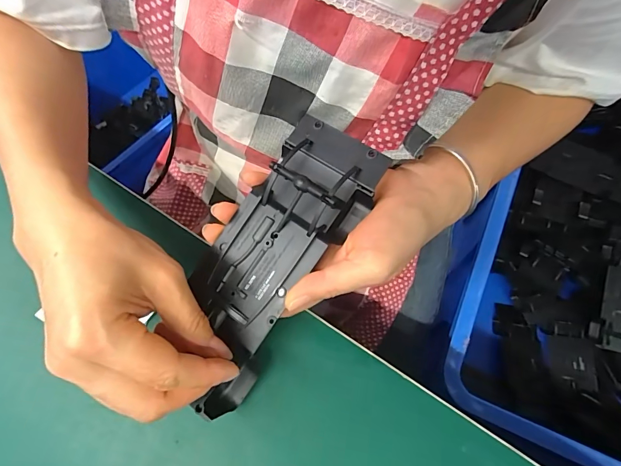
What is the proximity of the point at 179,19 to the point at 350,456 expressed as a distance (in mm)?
288

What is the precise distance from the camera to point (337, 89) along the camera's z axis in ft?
0.775

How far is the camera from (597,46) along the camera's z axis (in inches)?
10.31

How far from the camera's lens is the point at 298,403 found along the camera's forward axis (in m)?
0.252

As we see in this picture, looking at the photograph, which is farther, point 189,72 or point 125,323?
point 189,72

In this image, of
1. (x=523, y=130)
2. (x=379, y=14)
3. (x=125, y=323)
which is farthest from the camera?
(x=523, y=130)

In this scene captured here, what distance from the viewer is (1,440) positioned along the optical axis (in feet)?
0.816

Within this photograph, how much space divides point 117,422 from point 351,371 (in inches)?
6.24

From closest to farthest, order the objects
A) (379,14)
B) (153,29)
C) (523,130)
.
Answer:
1. (379,14)
2. (153,29)
3. (523,130)

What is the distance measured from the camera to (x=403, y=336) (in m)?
0.445

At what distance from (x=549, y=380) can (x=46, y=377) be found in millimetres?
728

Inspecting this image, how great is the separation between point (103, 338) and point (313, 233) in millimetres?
124

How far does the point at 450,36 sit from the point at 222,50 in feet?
0.432

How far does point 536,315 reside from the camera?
0.690 m

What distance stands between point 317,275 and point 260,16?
0.151m

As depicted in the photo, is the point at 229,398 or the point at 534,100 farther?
the point at 534,100

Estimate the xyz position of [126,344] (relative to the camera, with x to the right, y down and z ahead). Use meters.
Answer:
(-0.081, 0.049, 0.165)

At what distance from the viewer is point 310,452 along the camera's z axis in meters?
0.242

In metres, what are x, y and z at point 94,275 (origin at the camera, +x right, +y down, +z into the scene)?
(-0.099, 0.019, 0.173)

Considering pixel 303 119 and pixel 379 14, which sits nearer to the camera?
pixel 379 14

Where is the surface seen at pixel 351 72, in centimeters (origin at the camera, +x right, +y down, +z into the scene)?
(2.4, -9.5, 22.4)

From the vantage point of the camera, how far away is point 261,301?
0.768 ft

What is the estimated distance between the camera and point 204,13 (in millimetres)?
212
